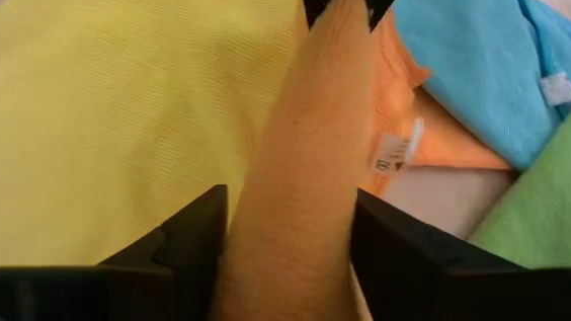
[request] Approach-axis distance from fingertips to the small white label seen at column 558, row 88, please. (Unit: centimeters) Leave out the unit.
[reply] 13.4
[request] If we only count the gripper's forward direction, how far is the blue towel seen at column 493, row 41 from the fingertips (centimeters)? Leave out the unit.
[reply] 12.8
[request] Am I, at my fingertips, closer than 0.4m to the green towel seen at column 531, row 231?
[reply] yes
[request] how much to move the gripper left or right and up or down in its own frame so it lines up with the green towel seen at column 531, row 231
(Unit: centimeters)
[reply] 14.0 to the right, then 5.6 down
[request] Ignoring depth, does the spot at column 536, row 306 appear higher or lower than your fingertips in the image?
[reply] lower
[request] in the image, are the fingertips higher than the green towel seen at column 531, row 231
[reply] yes
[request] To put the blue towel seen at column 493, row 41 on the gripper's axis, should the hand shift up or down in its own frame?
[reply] up
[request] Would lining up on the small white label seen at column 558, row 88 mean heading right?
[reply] yes
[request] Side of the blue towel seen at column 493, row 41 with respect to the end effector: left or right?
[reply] right
